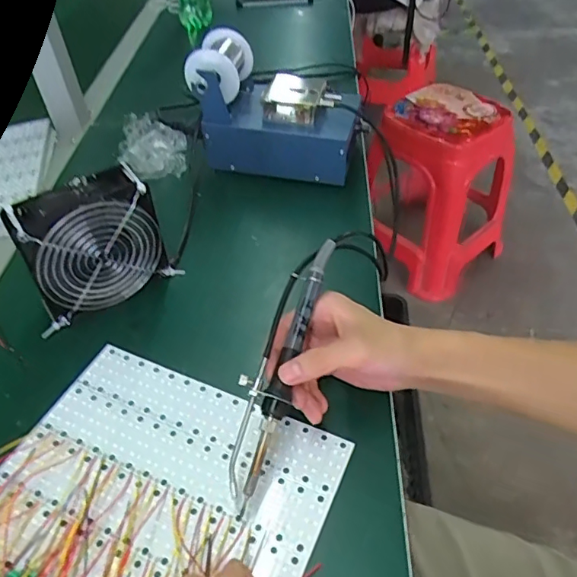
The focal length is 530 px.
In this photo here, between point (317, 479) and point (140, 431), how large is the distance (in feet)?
0.483

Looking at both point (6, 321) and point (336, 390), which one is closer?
point (336, 390)

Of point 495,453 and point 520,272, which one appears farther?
point 520,272

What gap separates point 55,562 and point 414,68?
1.946 m

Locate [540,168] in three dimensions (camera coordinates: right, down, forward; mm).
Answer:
(964, -458, 2009)

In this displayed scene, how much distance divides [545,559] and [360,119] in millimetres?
517

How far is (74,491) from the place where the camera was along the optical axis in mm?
390

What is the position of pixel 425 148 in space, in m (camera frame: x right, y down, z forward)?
(0.340, -0.346, 1.303)

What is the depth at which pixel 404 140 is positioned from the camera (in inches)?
51.64

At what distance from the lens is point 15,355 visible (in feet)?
1.598

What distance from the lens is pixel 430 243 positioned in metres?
1.428

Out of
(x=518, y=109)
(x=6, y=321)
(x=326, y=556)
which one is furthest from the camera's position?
(x=518, y=109)

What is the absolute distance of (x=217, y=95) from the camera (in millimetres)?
608

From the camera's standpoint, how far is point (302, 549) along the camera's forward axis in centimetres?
35.9

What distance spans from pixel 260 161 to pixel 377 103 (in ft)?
4.949

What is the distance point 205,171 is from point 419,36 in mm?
1507

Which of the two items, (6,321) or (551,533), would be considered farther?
(551,533)

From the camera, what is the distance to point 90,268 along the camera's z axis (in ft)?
1.575

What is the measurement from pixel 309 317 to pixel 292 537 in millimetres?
156

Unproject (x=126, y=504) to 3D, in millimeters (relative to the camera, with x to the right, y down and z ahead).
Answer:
(-117, 157, 382)

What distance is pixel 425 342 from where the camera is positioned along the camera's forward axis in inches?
16.23

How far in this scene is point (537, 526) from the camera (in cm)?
111.5

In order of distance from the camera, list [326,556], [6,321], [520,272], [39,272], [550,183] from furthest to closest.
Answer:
[550,183], [520,272], [6,321], [39,272], [326,556]
